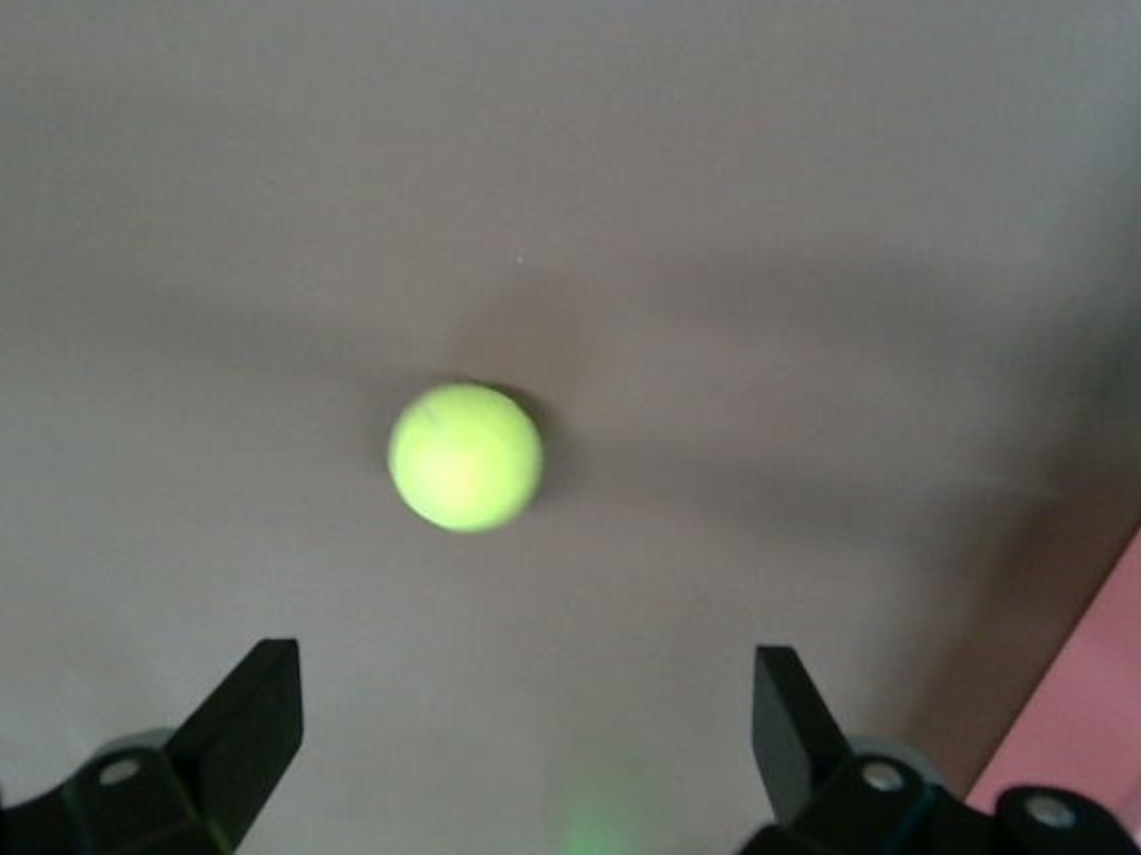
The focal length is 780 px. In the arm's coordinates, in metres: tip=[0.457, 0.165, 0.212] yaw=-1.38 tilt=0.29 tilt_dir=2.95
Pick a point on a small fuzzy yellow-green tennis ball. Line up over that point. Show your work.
Small fuzzy yellow-green tennis ball: pixel (466, 450)
Going straight down, the gripper lands at: (605, 339)
Gap right in the image ≈ -0.055 m
Gap up in the image ≈ -0.033 m
Image right, in the arm's axes = (cos(yaw), sin(yaw)) = (cos(-1.38), sin(-1.38)) = (0.190, -0.982)
Image up, in the arm's axes = (-sin(yaw), cos(yaw)) = (0.982, 0.190)
Move = gap right * image right + gap up * image up = -0.055 * (0.190, -0.982) + (-0.033) * (0.982, 0.190) = (-0.043, 0.048) m
Target = tip + move = (0.457, 0.165) + (-0.043, 0.048) = (0.414, 0.213) m
Distance to move = sqrt((-0.043)^2 + 0.048^2) = 0.064 m
Lined up before the move (within 0.02 m)? 0.064 >= 0.02, so no
